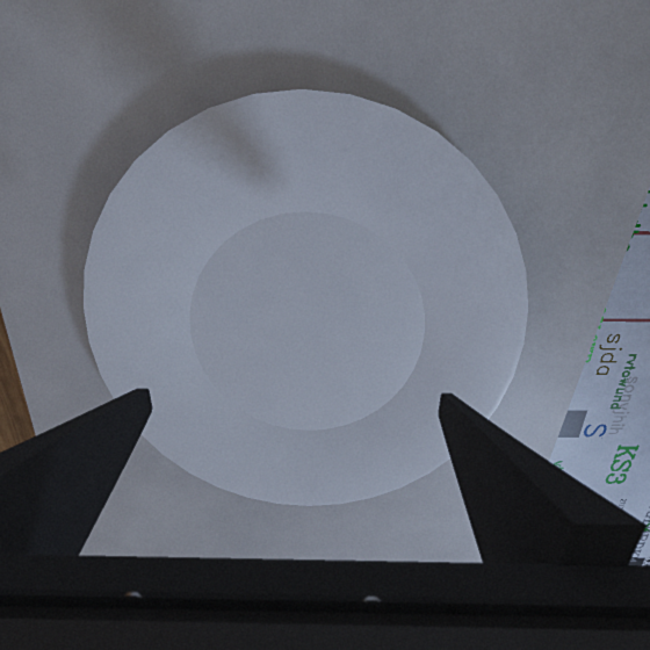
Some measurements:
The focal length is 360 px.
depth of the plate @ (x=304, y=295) 18.2 cm.
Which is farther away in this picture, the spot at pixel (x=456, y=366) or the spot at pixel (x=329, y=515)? The spot at pixel (x=329, y=515).
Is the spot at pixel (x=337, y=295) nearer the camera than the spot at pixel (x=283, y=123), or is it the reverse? The spot at pixel (x=283, y=123).
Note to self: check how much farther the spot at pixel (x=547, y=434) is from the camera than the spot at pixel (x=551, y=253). 3.9 cm.
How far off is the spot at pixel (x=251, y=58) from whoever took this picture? 14.9 cm.
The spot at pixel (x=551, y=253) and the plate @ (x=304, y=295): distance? 12.4 cm.
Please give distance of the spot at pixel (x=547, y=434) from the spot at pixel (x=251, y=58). 25.0 cm.
